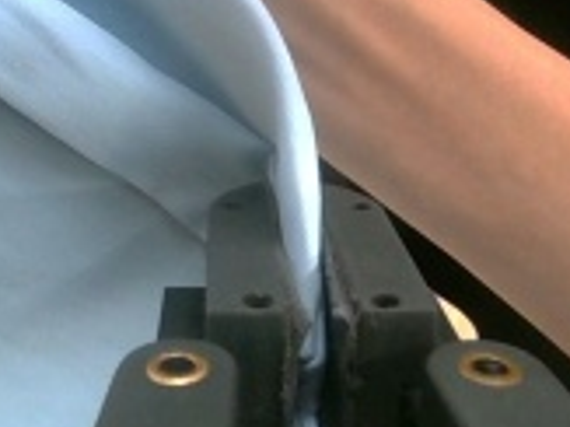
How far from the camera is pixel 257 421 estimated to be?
0.082 metres

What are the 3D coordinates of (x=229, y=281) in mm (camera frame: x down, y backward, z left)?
(8, -87, 7)

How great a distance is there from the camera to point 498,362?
0.077m

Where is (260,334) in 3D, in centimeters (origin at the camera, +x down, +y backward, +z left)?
(1.3, -8.1, 0.3)

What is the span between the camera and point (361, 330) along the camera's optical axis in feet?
0.264

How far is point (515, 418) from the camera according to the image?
0.068 metres

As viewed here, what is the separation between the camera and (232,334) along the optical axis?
81mm

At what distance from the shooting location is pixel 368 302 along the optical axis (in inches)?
3.24

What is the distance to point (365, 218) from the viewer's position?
11.0 centimetres

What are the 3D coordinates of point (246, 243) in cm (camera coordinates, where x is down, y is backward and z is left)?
(0.4, -9.6, 0.5)

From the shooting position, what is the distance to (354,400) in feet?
0.270

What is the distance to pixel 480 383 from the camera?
0.240ft
